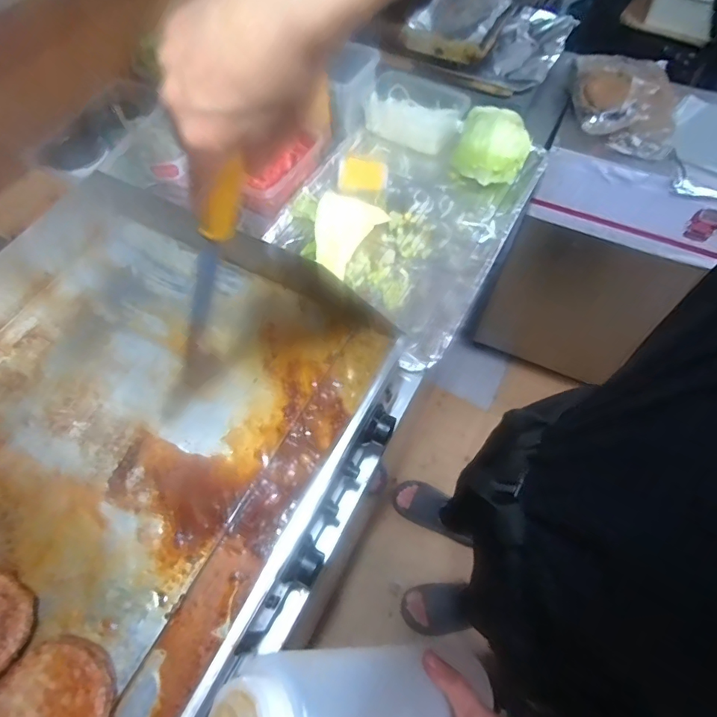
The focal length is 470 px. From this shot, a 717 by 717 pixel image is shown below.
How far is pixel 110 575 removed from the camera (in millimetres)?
459

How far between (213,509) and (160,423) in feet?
0.40

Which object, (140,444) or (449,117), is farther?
(449,117)

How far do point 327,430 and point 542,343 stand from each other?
3.651 feet

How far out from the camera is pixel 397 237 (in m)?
0.85

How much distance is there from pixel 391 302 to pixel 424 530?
0.78m

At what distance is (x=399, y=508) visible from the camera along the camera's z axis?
1331 millimetres

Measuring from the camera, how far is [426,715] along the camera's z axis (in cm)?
34.4

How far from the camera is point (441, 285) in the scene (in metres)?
0.81

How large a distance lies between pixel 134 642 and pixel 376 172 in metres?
0.84

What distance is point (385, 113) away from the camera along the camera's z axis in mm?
974

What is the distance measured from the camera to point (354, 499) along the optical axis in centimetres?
63.7

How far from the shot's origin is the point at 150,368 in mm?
565

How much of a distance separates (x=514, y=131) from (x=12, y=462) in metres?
0.92

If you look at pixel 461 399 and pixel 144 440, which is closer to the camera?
pixel 144 440

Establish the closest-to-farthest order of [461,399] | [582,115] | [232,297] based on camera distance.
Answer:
[232,297] → [582,115] → [461,399]

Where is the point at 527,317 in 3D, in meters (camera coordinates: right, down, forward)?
(0.510, -0.126, 1.425)

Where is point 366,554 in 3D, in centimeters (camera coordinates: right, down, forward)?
(2.0, 52.4, 126.2)

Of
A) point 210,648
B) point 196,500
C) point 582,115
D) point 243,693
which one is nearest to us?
point 243,693

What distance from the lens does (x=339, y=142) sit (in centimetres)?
98.6

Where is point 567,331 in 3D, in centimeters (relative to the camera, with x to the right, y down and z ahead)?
(62.4, -8.0, 141.1)

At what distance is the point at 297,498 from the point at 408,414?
0.97 m

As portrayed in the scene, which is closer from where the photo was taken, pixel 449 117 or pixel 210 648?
pixel 210 648
